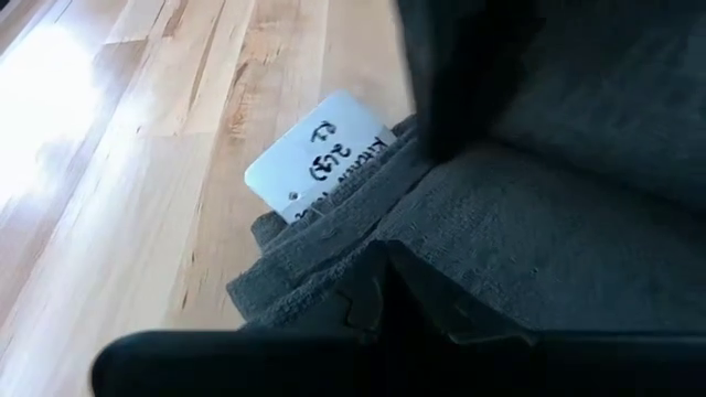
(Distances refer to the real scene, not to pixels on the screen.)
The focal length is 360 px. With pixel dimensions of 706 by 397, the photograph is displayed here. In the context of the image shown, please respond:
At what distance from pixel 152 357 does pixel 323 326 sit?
30 millimetres

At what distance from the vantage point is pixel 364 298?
7.0 cm

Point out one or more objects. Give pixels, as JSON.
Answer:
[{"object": "cloth", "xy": [574, 221]}, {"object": "white tag", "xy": [320, 154]}]

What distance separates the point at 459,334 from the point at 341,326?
1.9 centimetres

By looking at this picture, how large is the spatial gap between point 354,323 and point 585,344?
0.116 ft

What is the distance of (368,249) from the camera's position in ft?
0.328

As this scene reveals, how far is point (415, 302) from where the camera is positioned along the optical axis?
74 millimetres

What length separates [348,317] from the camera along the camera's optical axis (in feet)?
0.206

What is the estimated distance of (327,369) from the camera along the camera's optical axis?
0.112ft

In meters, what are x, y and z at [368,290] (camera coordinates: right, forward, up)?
(0.003, 0.074, -0.018)

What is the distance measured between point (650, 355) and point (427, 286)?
43mm

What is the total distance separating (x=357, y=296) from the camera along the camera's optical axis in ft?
0.231

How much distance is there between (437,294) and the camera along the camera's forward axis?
0.236 feet

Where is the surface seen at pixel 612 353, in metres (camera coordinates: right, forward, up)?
(0.025, 0.035, -0.015)

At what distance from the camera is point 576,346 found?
3.6 centimetres
